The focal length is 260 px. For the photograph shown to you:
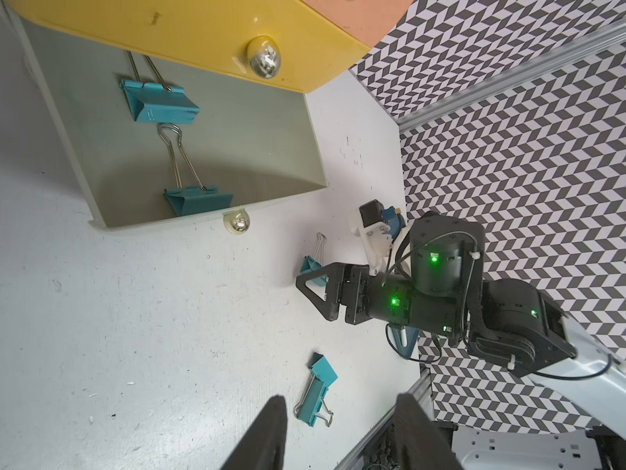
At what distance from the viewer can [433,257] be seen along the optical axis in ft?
0.804

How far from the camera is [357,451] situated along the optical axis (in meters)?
0.433

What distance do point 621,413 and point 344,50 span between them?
418mm

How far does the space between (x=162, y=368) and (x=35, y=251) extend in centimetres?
12.4

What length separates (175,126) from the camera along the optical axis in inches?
10.80

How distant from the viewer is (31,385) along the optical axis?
18.0 cm

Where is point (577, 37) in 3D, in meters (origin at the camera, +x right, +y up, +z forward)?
(0.594, 0.418, 0.584)

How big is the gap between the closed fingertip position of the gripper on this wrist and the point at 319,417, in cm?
35.0

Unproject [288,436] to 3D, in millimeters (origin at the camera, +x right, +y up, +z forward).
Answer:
(-31, -248, 332)

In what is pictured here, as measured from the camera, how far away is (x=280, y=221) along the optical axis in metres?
0.383

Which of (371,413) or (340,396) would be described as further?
(371,413)

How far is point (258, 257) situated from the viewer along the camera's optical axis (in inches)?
13.46

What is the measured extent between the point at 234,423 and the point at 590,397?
0.367 m

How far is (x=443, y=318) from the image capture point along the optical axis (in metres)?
0.264

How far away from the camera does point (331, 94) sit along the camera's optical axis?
55.2 cm

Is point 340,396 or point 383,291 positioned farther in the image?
point 340,396

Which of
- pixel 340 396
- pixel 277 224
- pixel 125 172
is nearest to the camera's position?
pixel 125 172

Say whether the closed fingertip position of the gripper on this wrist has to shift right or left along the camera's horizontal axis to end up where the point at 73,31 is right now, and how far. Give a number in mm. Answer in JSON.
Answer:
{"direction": "left", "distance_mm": 123}

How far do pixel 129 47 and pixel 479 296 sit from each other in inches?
12.38

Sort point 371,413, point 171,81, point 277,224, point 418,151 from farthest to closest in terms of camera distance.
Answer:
point 418,151 → point 371,413 → point 277,224 → point 171,81

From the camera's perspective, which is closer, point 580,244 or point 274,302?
point 274,302

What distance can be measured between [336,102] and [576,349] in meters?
0.527

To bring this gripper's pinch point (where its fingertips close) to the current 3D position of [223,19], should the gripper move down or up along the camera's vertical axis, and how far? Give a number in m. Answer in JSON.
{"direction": "up", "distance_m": 0.174}

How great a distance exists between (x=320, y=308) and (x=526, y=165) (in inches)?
27.32

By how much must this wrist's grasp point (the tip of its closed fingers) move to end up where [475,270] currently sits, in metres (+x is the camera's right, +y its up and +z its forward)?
(0.149, 0.025, 0.148)

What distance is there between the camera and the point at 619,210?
551mm

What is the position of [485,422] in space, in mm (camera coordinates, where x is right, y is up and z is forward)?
(488, -496, 684)
